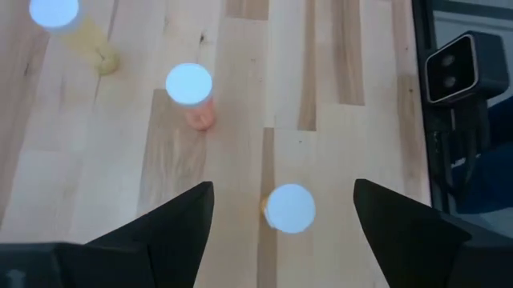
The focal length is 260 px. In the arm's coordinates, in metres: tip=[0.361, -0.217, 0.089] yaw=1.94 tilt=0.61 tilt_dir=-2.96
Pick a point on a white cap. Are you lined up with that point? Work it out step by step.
White cap: pixel (289, 212)
Spot straight below the gripper: (270, 196)
Error right in the image ≈ 0.010 m
Error up in the image ≈ -0.008 m
Image right, in the arm's axes = (cos(yaw), sin(yaw)) = (cos(1.94), sin(1.94)) = (-0.361, 0.933)
Image up, in the arm's axes = (-sin(yaw), cos(yaw)) = (-0.933, -0.361)
Move = error right · image right + error up · image up = 0.010 · (-0.361, 0.933) + (-0.008) · (-0.933, -0.361) = (0.004, 0.012) m
New position = tip + move = (0.361, -0.217) + (0.004, 0.012) = (0.365, -0.205) m
Length of the move = √(0.004² + 0.012²) = 0.013 m
Lined up (within 0.02 m)? 0.013 < 0.02, so yes
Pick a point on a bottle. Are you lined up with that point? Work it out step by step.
Bottle: pixel (189, 78)
Spot straight below the gripper: (270, 196)
Error right in the image ≈ -0.047 m
Error up in the image ≈ 0.067 m
Image right, in the arm's axes = (cos(yaw), sin(yaw)) = (cos(1.94), sin(1.94)) = (-0.361, 0.933)
Image up, in the arm's axes = (-sin(yaw), cos(yaw)) = (-0.933, -0.361)
Move = error right · image right + error up · image up = -0.047 · (-0.361, 0.933) + 0.067 · (-0.933, -0.361) = (-0.046, -0.068) m
New position = tip + move = (0.361, -0.217) + (-0.046, -0.068) = (0.315, -0.285) m
Length of the move = √((-0.046)² + (-0.068)²) = 0.082 m
Lined up (within 0.02 m)? 0.082 ≥ 0.02, so no
